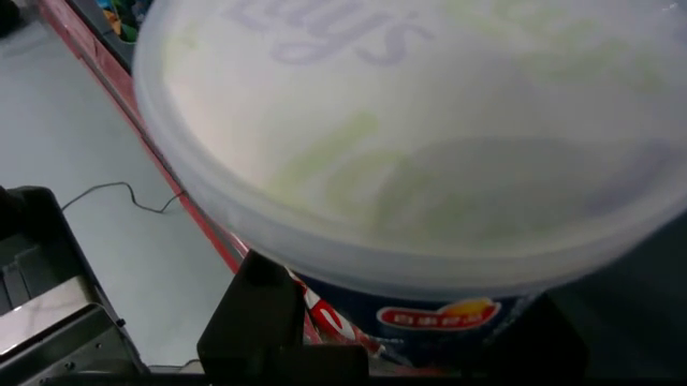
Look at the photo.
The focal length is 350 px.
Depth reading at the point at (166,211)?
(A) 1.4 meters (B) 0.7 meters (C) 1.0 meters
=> A
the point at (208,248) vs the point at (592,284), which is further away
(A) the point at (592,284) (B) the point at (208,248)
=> B
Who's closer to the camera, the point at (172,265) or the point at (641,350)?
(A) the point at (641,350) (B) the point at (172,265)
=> A
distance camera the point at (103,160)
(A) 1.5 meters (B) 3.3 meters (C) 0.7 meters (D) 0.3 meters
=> A
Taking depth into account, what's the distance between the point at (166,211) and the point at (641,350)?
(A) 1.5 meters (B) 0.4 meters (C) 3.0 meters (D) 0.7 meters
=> A
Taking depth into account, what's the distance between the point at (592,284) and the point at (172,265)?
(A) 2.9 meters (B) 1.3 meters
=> B
